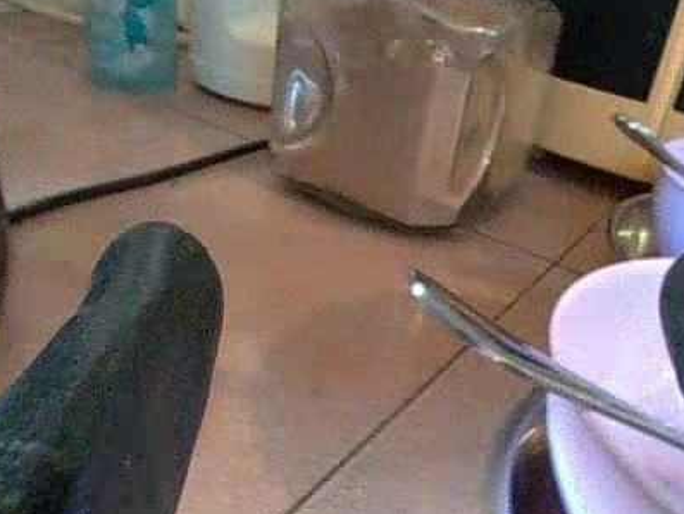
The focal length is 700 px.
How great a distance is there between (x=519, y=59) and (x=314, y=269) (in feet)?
0.425

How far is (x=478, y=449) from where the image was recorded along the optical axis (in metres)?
0.215

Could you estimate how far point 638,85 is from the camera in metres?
0.364

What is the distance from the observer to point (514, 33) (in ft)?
0.959

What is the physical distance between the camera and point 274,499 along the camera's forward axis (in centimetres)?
19.2

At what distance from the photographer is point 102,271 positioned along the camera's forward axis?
0.093 metres

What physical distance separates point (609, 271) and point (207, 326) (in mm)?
137

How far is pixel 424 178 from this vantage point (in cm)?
31.1

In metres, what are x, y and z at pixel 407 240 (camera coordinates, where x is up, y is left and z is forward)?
(0.008, -0.031, 0.332)

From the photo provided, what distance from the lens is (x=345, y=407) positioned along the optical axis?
0.227 m

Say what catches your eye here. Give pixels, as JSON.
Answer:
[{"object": "fork", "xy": [534, 357]}]

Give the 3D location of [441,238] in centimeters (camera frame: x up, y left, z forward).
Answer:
(0.9, -4.8, 33.7)

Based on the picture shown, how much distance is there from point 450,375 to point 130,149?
0.233m

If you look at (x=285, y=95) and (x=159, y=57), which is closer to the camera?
(x=285, y=95)

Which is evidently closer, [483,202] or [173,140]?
[483,202]

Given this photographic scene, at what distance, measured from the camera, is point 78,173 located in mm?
356

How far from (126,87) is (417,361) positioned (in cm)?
30.8

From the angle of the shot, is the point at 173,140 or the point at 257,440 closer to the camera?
the point at 257,440
